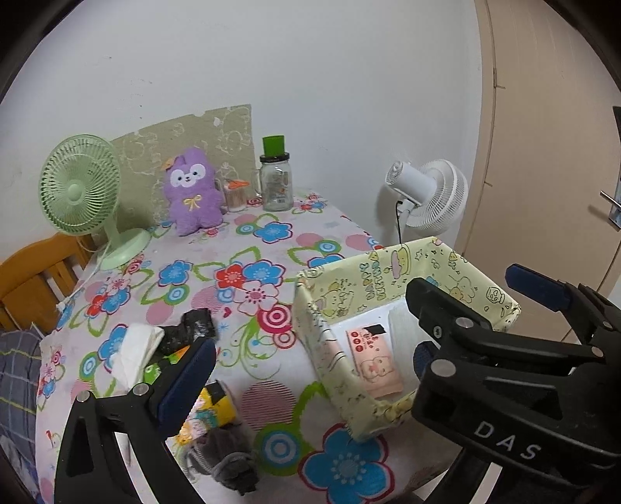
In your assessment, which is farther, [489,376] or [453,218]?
[453,218]

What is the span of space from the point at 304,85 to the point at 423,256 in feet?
1.93

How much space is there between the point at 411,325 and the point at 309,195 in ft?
1.62

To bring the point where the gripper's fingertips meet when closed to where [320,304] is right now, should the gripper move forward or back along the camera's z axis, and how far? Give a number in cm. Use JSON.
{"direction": "forward", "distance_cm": 12.2}

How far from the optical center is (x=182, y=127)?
0.47m

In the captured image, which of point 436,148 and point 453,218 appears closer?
point 453,218

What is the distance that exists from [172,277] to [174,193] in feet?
0.74

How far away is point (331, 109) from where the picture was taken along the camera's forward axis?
0.60 metres

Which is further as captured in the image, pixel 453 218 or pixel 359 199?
pixel 359 199

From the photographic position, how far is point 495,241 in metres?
0.93

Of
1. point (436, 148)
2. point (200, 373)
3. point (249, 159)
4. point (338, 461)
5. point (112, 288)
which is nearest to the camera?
point (200, 373)

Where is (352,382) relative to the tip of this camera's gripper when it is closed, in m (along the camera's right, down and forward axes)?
(0.026, 0.038, 0.013)

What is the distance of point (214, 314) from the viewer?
0.32 metres

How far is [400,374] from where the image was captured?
22.2 centimetres

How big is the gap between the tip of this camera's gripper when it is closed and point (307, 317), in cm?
7.5

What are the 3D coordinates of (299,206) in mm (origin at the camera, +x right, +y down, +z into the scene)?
(-36, -165, 600)

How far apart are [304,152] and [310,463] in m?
0.72

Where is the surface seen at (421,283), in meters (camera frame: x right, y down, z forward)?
(0.052, 0.006, 0.107)

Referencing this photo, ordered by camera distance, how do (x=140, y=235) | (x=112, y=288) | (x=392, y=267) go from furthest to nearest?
1. (x=140, y=235)
2. (x=112, y=288)
3. (x=392, y=267)

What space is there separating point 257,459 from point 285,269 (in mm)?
291

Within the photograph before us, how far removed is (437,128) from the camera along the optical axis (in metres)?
0.76

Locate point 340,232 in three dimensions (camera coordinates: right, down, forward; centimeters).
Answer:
(5.7, -7.8, 48.6)

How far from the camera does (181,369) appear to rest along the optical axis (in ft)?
0.26

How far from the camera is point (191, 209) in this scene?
1.595ft

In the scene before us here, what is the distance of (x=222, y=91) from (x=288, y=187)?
33.0cm

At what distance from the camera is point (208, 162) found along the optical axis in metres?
0.52

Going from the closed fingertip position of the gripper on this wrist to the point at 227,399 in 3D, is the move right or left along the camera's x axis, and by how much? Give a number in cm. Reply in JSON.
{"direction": "left", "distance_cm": 8.3}
